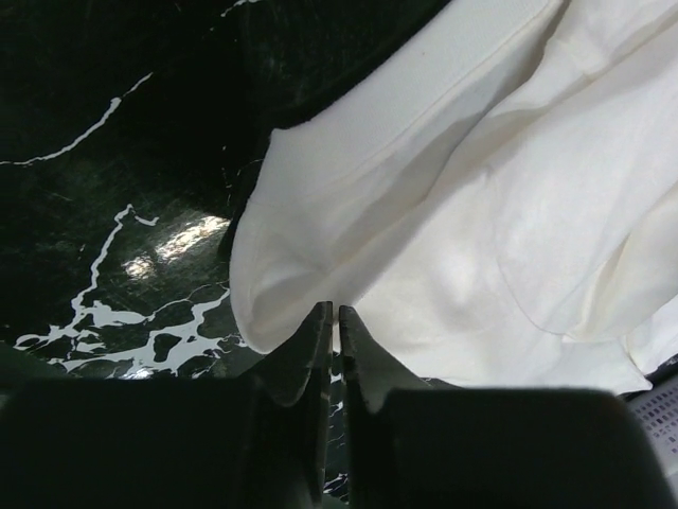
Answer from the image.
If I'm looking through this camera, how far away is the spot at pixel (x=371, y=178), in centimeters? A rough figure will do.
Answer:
15
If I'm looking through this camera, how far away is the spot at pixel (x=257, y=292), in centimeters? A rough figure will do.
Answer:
16
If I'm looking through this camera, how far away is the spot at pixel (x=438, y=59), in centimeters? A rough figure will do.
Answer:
13
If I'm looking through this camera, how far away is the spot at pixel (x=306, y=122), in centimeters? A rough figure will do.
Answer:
13
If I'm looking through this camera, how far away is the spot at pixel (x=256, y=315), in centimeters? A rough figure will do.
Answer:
16
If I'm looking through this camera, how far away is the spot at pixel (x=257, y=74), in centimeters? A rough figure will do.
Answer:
11
